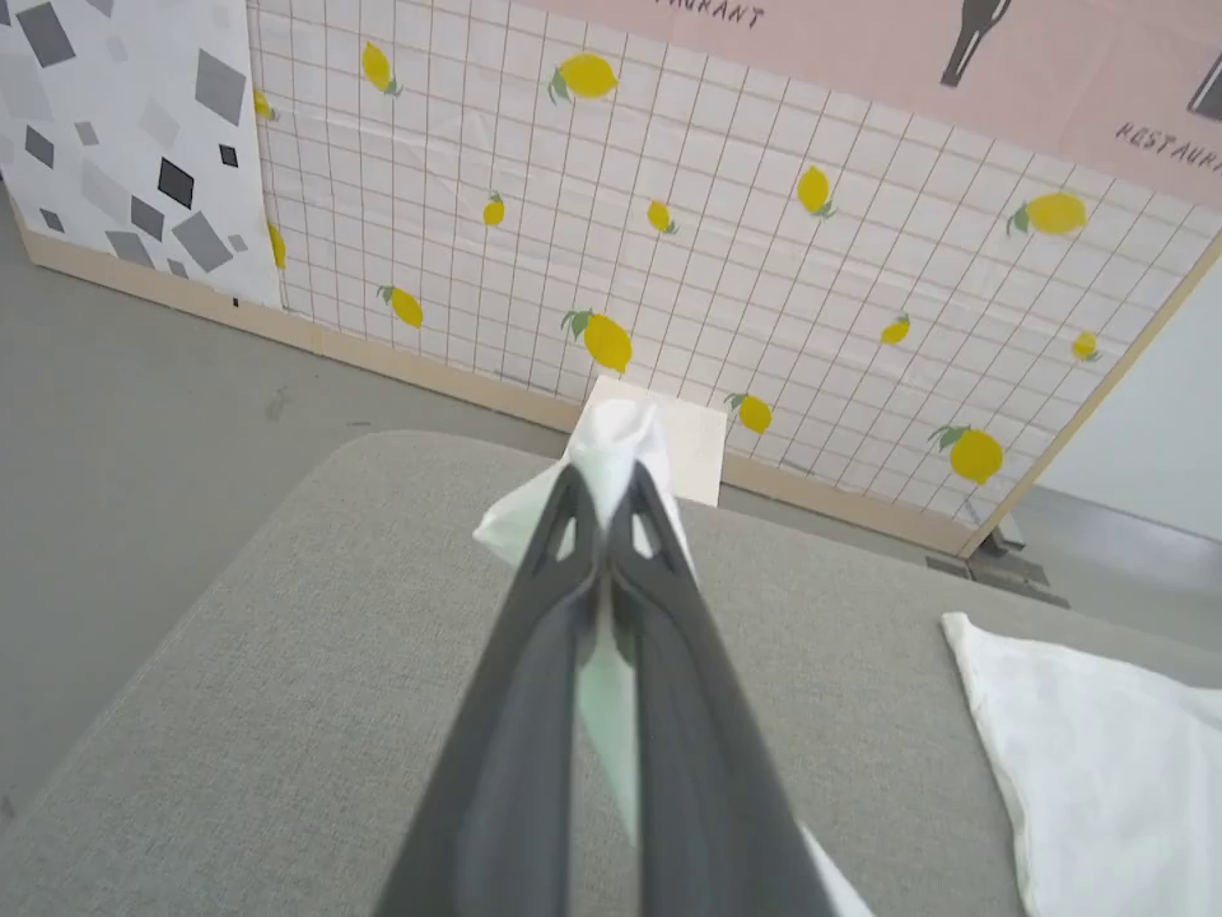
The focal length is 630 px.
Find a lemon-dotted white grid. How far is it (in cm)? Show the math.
Position in the image: (756, 297)
Endpoints: (278, 117), (1106, 371)
Apparent size = √((1106 - 278)² + (371 - 117)²) = 866 px
Real size ≈ 123.3 cm
Distance = focal length × real size / apparent size = 630 × 123.3 / 866 = 89.7 cm
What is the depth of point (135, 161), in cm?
101.8
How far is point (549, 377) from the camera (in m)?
1.085
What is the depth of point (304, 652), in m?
0.365
